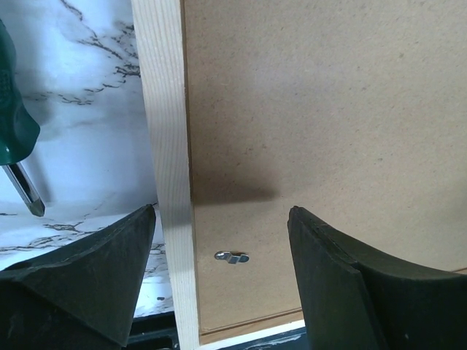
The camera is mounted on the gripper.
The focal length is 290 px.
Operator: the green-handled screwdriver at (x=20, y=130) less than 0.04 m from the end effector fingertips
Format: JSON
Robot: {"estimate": false}
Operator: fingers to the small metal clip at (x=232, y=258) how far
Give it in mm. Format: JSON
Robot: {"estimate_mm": 50}
